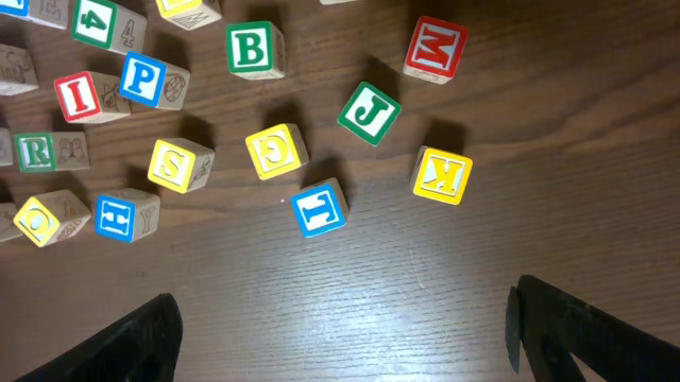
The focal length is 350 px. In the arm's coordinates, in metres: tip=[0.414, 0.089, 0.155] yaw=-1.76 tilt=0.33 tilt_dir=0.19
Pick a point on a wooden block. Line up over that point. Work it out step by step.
Wooden block: at (183, 159)
Where the gripper would land: (365, 211)
Offset right in the image ≈ -0.123 m
Offset up in the image ≈ 0.037 m
Image right, in the arm's axes = (cos(yaw), sin(yaw)) = (cos(-1.76), sin(-1.76)) = (-0.188, -0.982)
Image up, in the arm's axes = (-sin(yaw), cos(yaw)) = (0.982, -0.188)
Move = offset right * image right + offset up * image up = -0.123 * (-0.188, -0.982) + 0.037 * (0.982, -0.188) = (0.059, 0.114) m
Goal = tip + move = (0.414, 0.089) + (0.059, 0.114) = (0.473, 0.203) m
Distance to move = sqrt(0.059^2 + 0.114^2) = 0.128 m
Lined up before moving (within 0.02 m)? 0.128 >= 0.02, so no
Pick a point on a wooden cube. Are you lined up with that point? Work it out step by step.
Wooden cube: at (53, 216)
Where the gripper would land: (365, 211)
Offset right in the image ≈ -0.231 m
Offset up in the image ≈ -0.007 m
Image right, in the arm's axes = (cos(yaw), sin(yaw)) = (cos(-1.76), sin(-1.76)) = (-0.188, -0.982)
Image up, in the arm's axes = (-sin(yaw), cos(yaw)) = (0.982, -0.188)
Move = offset right * image right + offset up * image up = -0.231 * (-0.188, -0.982) + (-0.007) * (0.982, -0.188) = (0.037, 0.228) m
Goal = tip + move = (0.414, 0.089) + (0.037, 0.228) = (0.451, 0.317) m
Distance to move = sqrt(0.037^2 + 0.228^2) = 0.231 m
Lined up (within 0.02 m)? 0.231 >= 0.02, so no
